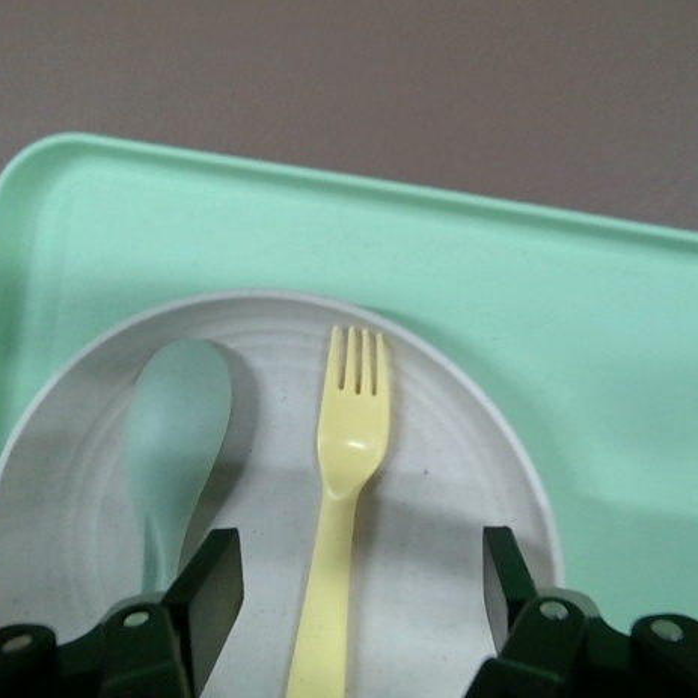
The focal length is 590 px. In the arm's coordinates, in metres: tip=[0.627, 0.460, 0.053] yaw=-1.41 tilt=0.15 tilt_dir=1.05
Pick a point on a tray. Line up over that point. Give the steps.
Tray: at (683, 380)
Where the gripper would land: (383, 502)
Offset right in the image ≈ 0.106 m
Offset up in the image ≈ 0.043 m
Image right, in the arm's axes = (cos(yaw), sin(yaw)) = (cos(-1.41), sin(-1.41)) = (0.160, -0.987)
Image up, in the arm's axes = (-sin(yaw), cos(yaw)) = (0.987, 0.160)
Move = offset right * image right + offset up * image up = 0.106 * (0.160, -0.987) + 0.043 * (0.987, 0.160) = (0.059, -0.098) m
New position = tip + move = (0.627, 0.460) + (0.059, -0.098) = (0.686, 0.362) m
Distance to move = sqrt(0.059^2 + (-0.098)^2) = 0.114 m
Lined up before moving (within 0.02 m)? 0.114 >= 0.02, so no
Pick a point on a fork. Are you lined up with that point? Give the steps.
Fork: at (355, 412)
Where the gripper would land: (383, 502)
Offset right in the image ≈ -0.008 m
Offset up in the image ≈ 0.034 m
Image right, in the arm's axes = (cos(yaw), sin(yaw)) = (cos(-1.41), sin(-1.41)) = (0.160, -0.987)
Image up, in the arm's axes = (-sin(yaw), cos(yaw)) = (0.987, 0.160)
Move = offset right * image right + offset up * image up = -0.008 * (0.160, -0.987) + 0.034 * (0.987, 0.160) = (0.032, 0.013) m
New position = tip + move = (0.627, 0.460) + (0.032, 0.013) = (0.659, 0.473) m
Distance to move = sqrt(0.032^2 + 0.013^2) = 0.035 m
Lined up (within 0.02 m)? 0.035 >= 0.02, so no
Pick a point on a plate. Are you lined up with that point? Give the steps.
Plate: at (59, 558)
Where the gripper would land: (383, 502)
Offset right in the image ≈ -0.114 m
Offset up in the image ≈ -0.018 m
Image right, in the arm's axes = (cos(yaw), sin(yaw)) = (cos(-1.41), sin(-1.41)) = (0.160, -0.987)
Image up, in the arm's axes = (-sin(yaw), cos(yaw)) = (0.987, 0.160)
Move = offset right * image right + offset up * image up = -0.114 * (0.160, -0.987) + (-0.018) * (0.987, 0.160) = (-0.036, 0.110) m
New position = tip + move = (0.627, 0.460) + (-0.036, 0.110) = (0.591, 0.570) m
Distance to move = sqrt((-0.036)^2 + 0.110^2) = 0.116 m
Lined up (within 0.02 m)? 0.116 >= 0.02, so no
